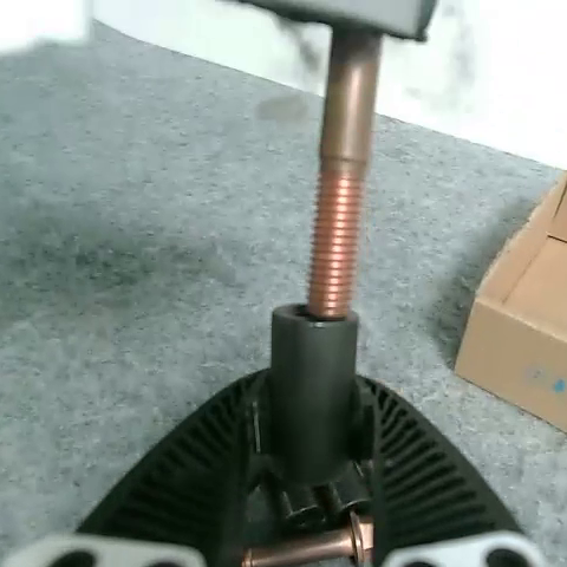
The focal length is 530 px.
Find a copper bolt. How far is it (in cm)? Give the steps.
Location: (356, 50)
Edges: (326, 317), (357, 31)
Size in pixels = √((357 - 326)² + (317 - 31)²) = 288 px
Actual size ≈ 6.0 cm
Distance from the camera = focal length · actual size / size in pixels = 530 · 6.0 / 288 = 11.0 cm
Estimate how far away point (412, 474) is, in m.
0.093
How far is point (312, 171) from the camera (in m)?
0.402
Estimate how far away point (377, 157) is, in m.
0.425
